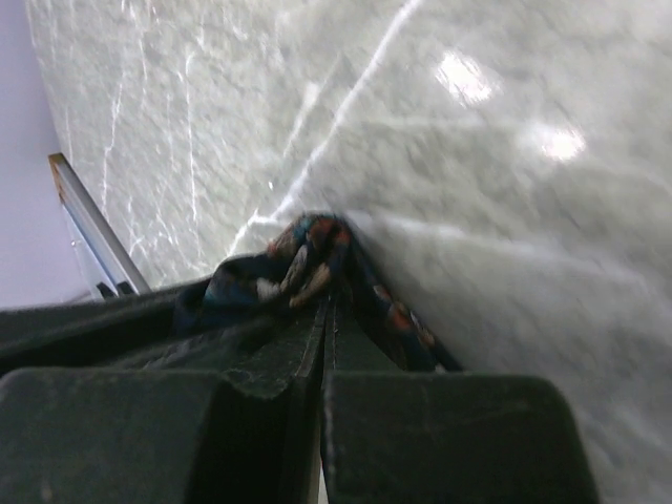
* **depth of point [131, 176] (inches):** 11.9
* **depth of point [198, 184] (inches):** 8.6
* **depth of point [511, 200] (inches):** 3.7
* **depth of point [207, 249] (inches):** 9.6
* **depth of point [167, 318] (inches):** 4.5
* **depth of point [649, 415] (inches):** 3.5
